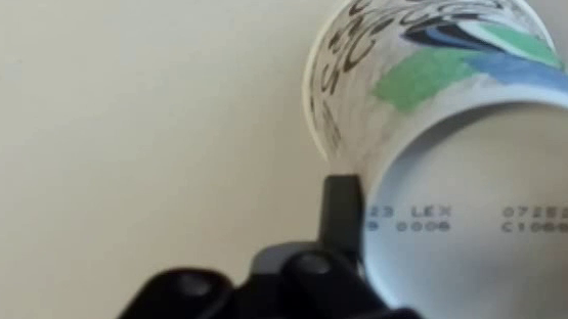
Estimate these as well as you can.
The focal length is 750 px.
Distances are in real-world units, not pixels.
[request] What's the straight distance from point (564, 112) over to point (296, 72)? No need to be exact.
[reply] 16 centimeters
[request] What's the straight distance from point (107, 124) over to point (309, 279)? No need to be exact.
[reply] 21 centimeters
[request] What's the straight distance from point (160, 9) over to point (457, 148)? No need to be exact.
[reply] 18 centimeters
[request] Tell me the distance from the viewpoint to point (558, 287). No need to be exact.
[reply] 16 centimeters
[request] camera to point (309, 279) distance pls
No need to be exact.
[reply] 12 centimeters
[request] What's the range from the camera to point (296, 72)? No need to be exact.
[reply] 29 centimeters
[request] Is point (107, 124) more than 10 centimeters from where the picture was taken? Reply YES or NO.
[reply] YES
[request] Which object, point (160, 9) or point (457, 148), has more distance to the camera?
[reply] Point (160, 9)
